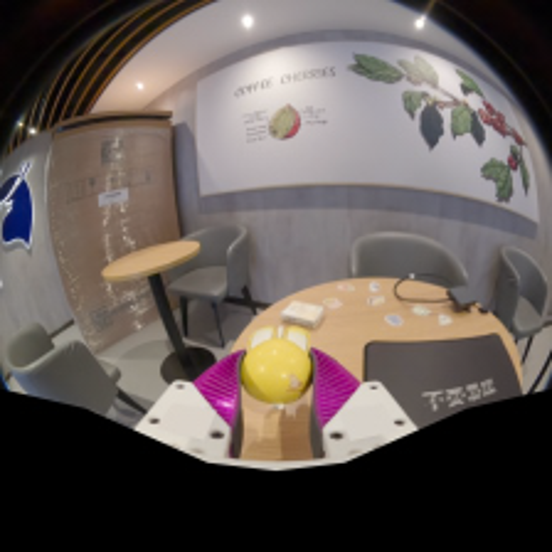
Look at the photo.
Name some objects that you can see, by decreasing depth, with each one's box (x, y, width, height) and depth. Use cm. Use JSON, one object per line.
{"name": "gray chair", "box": [168, 227, 88, 120], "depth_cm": 182.8}
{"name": "small white sticker", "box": [99, 187, 29, 20], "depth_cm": 129.0}
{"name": "gray chair", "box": [350, 232, 118, 56], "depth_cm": 106.9}
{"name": "round wooden table", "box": [101, 242, 116, 140], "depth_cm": 90.0}
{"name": "white card box", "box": [281, 301, 44, 29], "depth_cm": 38.9}
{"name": "small white sticker", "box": [384, 313, 20, 15], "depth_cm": 36.4}
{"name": "round wooden table", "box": [232, 278, 290, 183], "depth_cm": 34.9}

